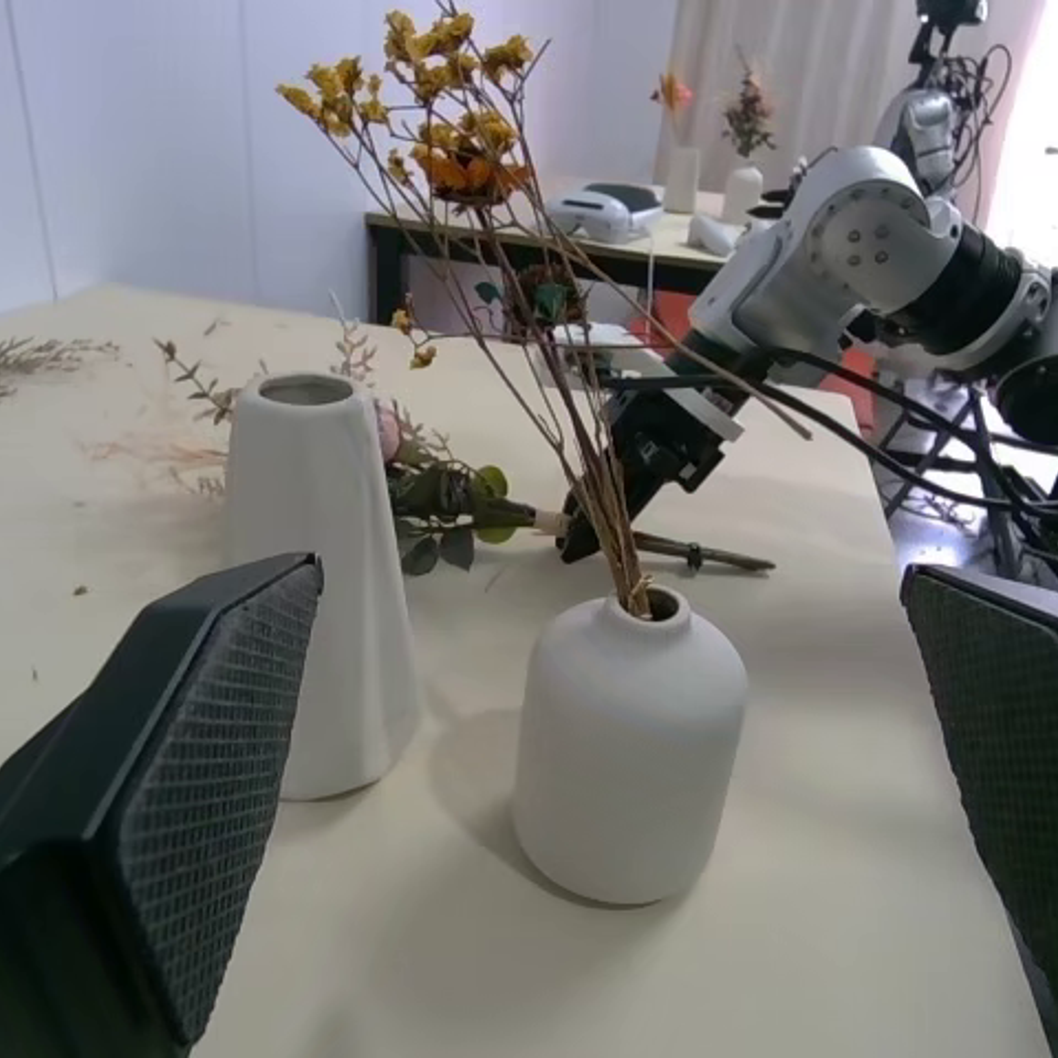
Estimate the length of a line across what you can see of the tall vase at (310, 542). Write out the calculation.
Physical size ≈ 14.4 cm
Opposite edges: (283, 375), (351, 788)
Size in pixels = √((351 − 283)² + (788 − 375)²) = 419 px
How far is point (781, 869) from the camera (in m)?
0.302
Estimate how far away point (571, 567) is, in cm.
47.5
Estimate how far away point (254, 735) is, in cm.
8.0
